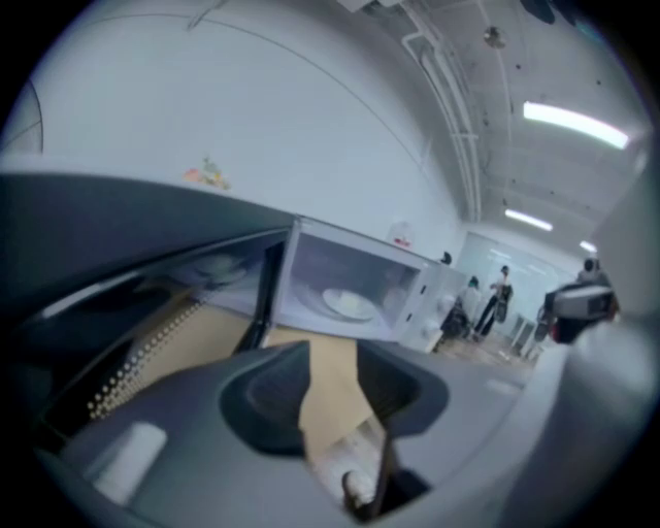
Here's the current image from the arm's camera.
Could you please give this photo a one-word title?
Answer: Workspace
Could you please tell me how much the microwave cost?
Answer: Sorry, the photo can't show that.
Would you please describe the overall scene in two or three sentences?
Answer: This wide-angle view shows an open white microwave with a plate inside, seen past the dark jaws of a gripper. The room has pale walls, exposed pipes and bright ceiling lights. A few people can be seen in the background on the right.
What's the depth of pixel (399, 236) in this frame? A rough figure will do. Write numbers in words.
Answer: seventy-seven inches
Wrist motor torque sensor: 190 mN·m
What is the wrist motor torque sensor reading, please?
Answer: The wrist motor torque sensor reads 190 mN·m.
